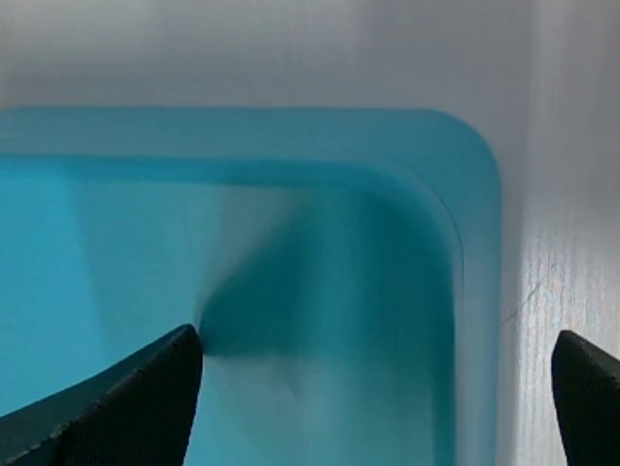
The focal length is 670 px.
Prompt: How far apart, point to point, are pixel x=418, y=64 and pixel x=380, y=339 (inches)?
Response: 3.2 inches

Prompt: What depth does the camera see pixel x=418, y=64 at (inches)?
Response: 7.0 inches

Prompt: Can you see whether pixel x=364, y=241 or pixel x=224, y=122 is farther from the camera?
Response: pixel x=224, y=122

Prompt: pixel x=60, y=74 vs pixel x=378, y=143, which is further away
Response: pixel x=60, y=74

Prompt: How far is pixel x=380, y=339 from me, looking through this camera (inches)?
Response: 5.2 inches

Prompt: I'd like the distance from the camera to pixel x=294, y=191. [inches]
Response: 5.2 inches

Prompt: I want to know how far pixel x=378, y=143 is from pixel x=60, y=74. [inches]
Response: 5.1 inches

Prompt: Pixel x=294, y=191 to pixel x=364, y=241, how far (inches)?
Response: 0.7 inches

